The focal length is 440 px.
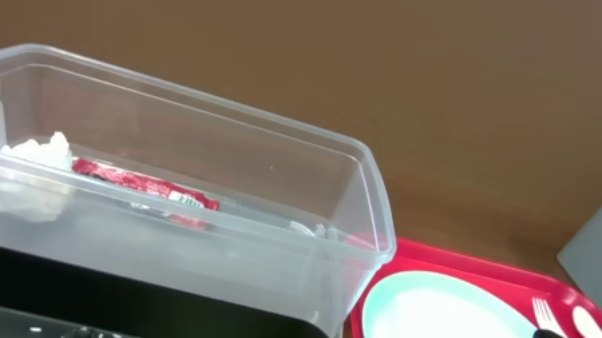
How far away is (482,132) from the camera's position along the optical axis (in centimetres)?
62.3

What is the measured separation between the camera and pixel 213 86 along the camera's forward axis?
0.592 metres

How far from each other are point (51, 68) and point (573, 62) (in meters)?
0.616

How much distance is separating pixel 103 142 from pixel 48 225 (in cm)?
17.4

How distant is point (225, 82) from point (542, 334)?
0.545 m

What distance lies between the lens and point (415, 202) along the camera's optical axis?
58.5cm

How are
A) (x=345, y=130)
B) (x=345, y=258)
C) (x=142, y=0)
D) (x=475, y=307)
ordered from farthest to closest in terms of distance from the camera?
(x=345, y=130), (x=142, y=0), (x=475, y=307), (x=345, y=258)

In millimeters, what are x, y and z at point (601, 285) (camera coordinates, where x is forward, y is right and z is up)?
(476, 348, -134)

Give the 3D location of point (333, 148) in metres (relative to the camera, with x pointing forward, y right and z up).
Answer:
(0.411, 0.031, 0.018)

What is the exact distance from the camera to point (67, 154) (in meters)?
0.347

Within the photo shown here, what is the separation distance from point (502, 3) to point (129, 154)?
0.476m

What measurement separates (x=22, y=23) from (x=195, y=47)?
209 millimetres

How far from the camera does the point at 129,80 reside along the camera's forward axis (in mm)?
392

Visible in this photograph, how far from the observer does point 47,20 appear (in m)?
0.553

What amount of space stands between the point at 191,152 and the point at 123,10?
0.807 ft

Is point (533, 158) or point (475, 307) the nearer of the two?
point (475, 307)

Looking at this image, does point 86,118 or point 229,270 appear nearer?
point 229,270

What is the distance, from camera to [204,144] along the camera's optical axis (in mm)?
417

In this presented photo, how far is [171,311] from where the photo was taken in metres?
0.270

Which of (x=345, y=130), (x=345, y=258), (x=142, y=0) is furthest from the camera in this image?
(x=345, y=130)

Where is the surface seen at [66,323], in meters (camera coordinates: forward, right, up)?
(0.269, -0.146, -0.097)

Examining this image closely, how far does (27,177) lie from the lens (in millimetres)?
239

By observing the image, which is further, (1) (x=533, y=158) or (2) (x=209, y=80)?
(1) (x=533, y=158)
